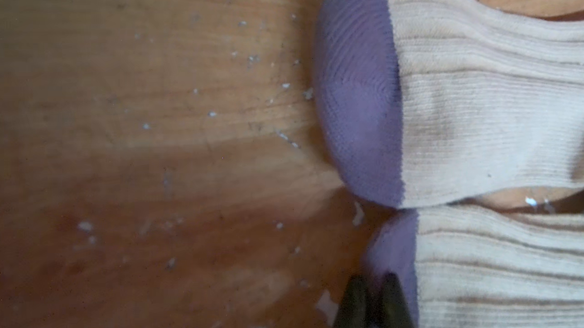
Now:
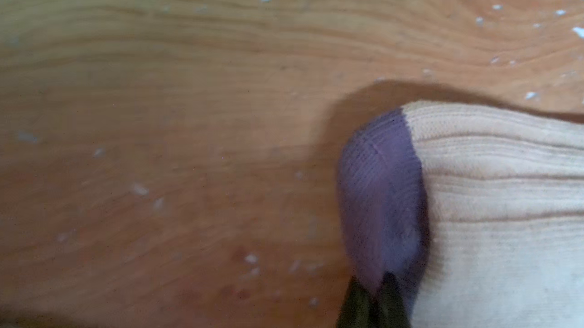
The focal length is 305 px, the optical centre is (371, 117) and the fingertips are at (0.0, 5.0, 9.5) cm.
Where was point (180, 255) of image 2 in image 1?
out of view
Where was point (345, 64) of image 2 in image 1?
[200, 5]
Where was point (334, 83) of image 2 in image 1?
[187, 25]
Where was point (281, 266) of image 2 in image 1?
[127, 229]
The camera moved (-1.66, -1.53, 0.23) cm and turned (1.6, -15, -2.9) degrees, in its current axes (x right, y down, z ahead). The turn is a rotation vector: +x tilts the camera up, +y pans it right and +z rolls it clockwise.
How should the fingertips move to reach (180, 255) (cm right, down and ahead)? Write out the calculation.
Match in image 1: out of view, so can't triangulate
Depth ≈ 9.5 cm
Right of the camera ≈ -6.0 cm
Down from the camera ≈ 4.0 cm
Offset = (right, down, depth) − fingertips = (-6.0, 4.0, 9.5) − (0.0, 5.0, 9.5) = (-6.0, -1.0, 0.0) cm
Would closing now pinch that exact spot? no
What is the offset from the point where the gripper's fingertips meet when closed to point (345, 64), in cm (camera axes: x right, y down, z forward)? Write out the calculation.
Match in image 1: (200, 5)
Lens distortion: small
Corrected for the turn = (200, 5) rotated by (-1.6, 15, 2.9) degrees = (299, 19)
Shift in x = 299 − 345 = -46 px
Pixels from centre = 299 − 371 = -72 px
Depth = (focal length × move right − pixels from centre × move ahead) / shift = (305 × (-1.66) − (-72) × 0.23) / (-46) = (-506.3 − (-16.56)) / (-46) = -489.74 / (-46) = 10.6 cm
Right of the camera = (x − centre x) × depth / focal length = (345 − 371) × 10.6 / 305 = -0.9 cm
Down from the camera = (y − centre y) × depth / focal length = (64 − 117) × 10.6 / 305 = -1.8 cm
Offset = (right, down, depth) − fingertips = (-0.9, -1.8, 10.6) − (0.0, 5.0, 9.5) = (-0.9, -6.8, 1.1) cm
Would closing now pinch that exact spot? no
